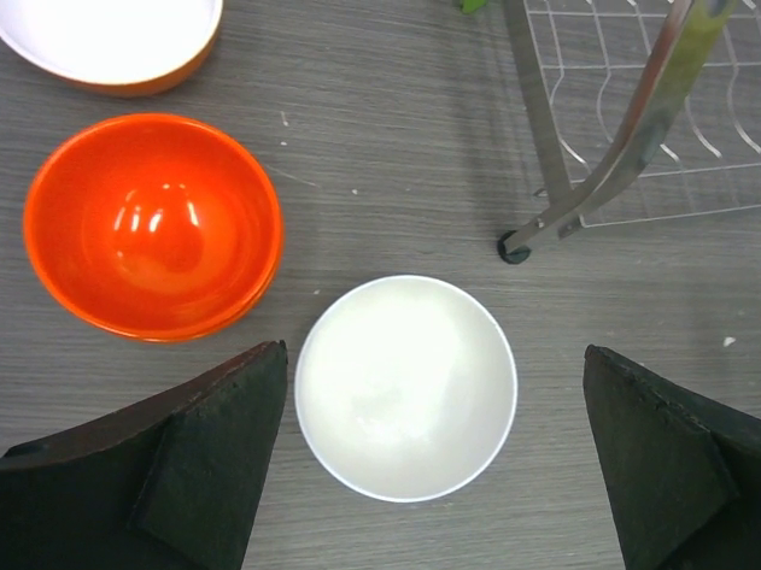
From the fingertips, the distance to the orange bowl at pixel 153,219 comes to 201 mm.
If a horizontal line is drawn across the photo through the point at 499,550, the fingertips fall above it.
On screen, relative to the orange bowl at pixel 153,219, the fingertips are lower.
